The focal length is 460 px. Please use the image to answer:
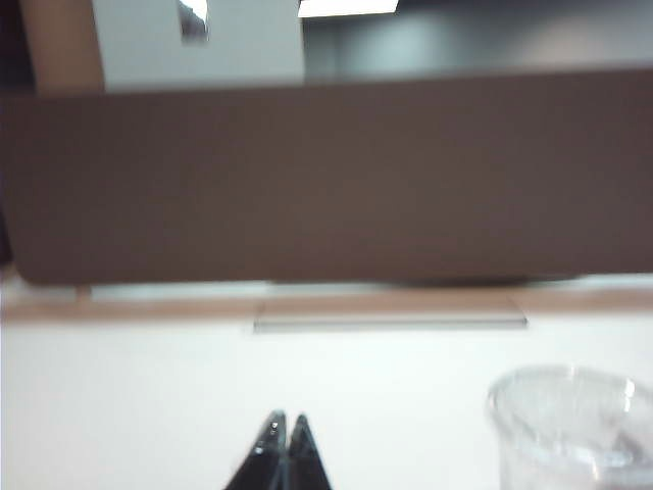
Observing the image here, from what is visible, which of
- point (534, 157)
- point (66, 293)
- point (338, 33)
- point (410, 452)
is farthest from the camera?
point (338, 33)

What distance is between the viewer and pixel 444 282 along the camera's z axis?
0.771m

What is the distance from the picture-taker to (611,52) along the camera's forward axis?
3.363 meters

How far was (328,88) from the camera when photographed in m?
0.656

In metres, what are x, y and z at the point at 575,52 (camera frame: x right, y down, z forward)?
(1.776, -1.429, 3.432)

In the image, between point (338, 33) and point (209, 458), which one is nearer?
point (209, 458)

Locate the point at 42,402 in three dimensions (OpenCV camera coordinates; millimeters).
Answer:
(-316, 169, 501)

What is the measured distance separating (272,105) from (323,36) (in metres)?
3.481

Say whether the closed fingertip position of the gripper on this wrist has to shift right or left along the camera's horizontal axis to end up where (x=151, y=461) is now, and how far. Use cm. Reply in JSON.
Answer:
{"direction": "left", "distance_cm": 14.9}

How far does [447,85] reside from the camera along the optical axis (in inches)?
25.48

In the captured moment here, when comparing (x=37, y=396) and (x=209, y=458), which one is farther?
(x=37, y=396)

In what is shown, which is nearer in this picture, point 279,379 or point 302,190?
point 279,379

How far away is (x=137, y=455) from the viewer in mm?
412

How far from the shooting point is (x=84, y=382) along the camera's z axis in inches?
21.21

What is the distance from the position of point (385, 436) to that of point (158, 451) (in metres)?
0.203

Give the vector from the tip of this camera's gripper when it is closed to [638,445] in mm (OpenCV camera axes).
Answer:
(157, 60, 132)

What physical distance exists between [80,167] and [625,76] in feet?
2.617

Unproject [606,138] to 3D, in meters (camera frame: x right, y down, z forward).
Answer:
(0.385, -0.153, 0.661)

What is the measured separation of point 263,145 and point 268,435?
2.082 feet

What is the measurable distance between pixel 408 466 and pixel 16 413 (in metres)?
0.404

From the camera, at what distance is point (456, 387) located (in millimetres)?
492

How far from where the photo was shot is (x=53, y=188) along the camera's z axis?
2.375 feet

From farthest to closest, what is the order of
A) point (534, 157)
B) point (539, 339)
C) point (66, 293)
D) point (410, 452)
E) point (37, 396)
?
point (66, 293) > point (534, 157) > point (539, 339) > point (37, 396) > point (410, 452)

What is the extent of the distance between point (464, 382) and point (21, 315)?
0.688 m

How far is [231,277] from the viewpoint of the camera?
761 millimetres

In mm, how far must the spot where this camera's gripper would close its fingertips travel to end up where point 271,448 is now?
11

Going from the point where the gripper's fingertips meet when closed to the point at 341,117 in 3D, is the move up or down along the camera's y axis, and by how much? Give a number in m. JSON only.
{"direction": "up", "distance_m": 0.223}
